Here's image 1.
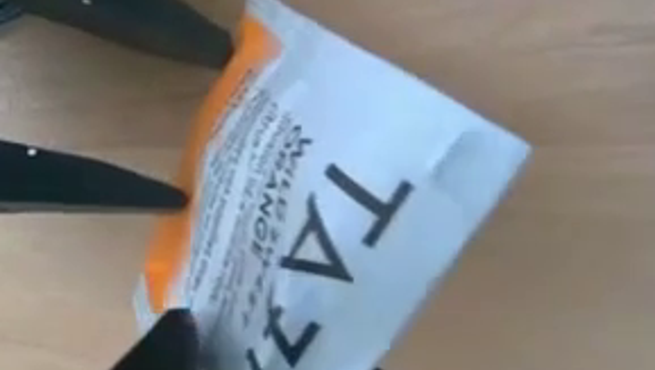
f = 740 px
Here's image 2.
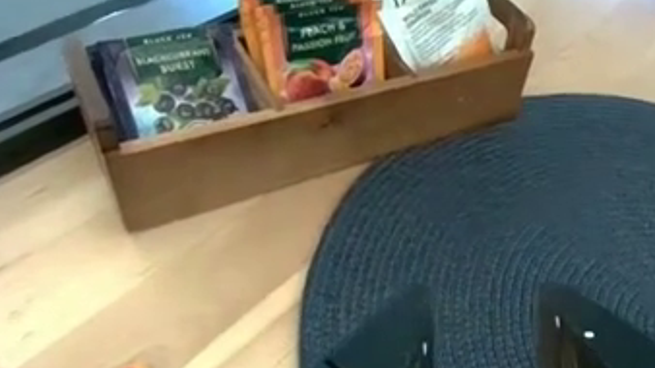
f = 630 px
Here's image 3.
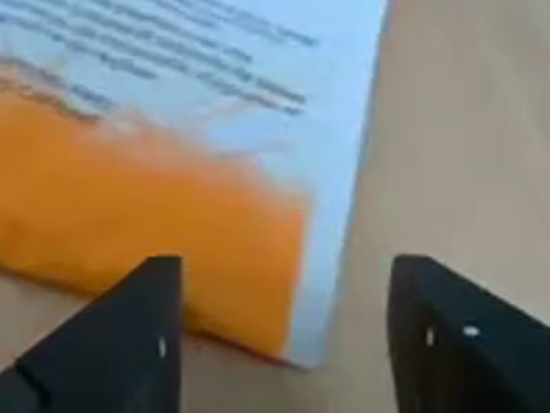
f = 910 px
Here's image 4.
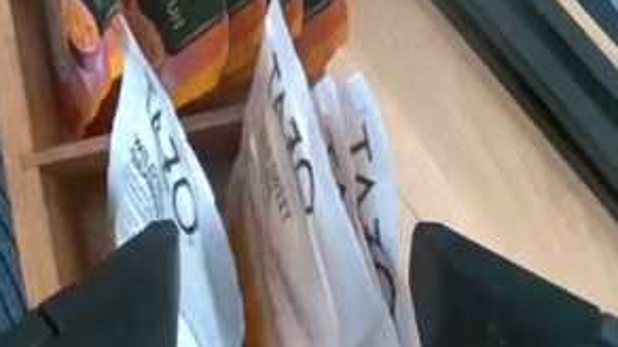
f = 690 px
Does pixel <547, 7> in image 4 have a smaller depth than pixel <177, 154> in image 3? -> no
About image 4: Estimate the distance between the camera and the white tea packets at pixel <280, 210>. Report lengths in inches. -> 5.0
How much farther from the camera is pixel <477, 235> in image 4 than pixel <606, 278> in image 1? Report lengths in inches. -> 3.6
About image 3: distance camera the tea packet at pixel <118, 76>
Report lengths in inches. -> 5.2
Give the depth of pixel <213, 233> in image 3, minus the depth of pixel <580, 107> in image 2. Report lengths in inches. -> -11.3
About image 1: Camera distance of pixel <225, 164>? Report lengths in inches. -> 5.0
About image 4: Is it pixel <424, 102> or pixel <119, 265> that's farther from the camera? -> pixel <424, 102>
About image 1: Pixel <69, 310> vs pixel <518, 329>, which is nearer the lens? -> pixel <518, 329>
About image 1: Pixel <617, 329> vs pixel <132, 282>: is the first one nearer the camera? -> yes
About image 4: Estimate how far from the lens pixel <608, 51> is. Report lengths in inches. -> 7.8
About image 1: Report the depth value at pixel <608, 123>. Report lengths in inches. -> 4.3
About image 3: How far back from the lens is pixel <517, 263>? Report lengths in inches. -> 5.3
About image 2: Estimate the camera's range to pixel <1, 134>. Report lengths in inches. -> 13.6
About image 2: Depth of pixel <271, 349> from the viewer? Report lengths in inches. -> 11.2
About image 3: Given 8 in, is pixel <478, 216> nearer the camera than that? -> yes
